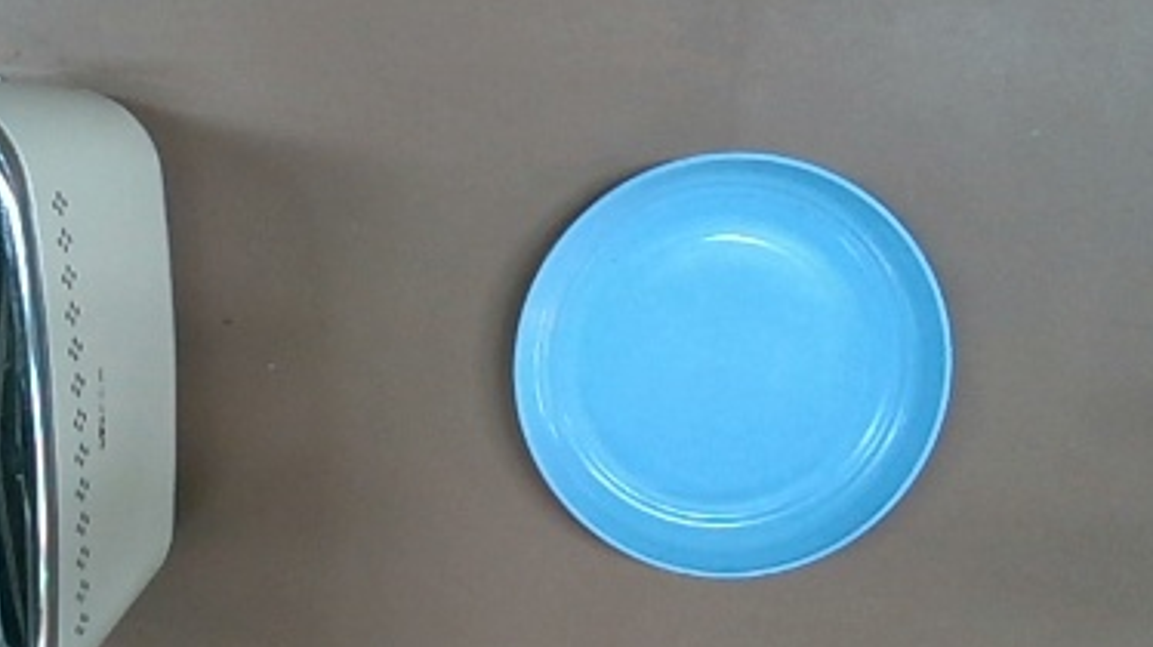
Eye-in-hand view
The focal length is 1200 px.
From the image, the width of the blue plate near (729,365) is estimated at 20.0 centimeters.
